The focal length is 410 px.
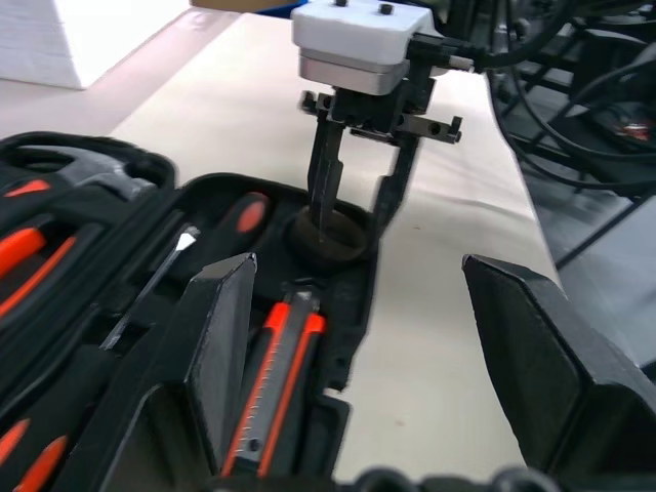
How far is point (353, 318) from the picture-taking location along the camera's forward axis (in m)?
0.21

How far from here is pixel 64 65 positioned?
38.6 centimetres

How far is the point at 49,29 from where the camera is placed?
1.198 feet

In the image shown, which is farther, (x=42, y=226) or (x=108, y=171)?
(x=108, y=171)

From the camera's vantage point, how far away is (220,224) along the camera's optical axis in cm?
25.0

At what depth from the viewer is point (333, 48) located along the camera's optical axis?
0.515ft

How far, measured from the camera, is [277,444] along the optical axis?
6.58 inches

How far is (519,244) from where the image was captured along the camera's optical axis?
11.84 inches

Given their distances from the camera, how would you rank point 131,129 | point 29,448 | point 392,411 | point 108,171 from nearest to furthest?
1. point 29,448
2. point 392,411
3. point 108,171
4. point 131,129

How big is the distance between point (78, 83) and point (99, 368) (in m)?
0.34

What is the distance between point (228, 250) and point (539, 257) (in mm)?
220

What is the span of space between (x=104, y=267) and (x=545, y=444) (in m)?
0.21

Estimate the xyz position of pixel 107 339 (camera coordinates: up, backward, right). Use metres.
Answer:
(-0.042, -0.186, -0.101)

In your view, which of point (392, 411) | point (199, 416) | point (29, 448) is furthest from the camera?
point (392, 411)

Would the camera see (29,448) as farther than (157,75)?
No

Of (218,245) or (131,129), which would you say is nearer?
(218,245)

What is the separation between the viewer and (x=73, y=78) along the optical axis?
0.39 meters

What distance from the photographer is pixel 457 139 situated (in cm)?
19.9

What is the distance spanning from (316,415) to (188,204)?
161mm

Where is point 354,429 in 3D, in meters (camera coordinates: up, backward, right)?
(-0.086, -0.191, 0.013)

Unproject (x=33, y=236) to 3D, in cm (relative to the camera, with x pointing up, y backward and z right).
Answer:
(0.7, -22.0, -16.1)

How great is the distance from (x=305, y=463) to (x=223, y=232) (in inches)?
5.44

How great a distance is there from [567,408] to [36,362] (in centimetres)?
19.5
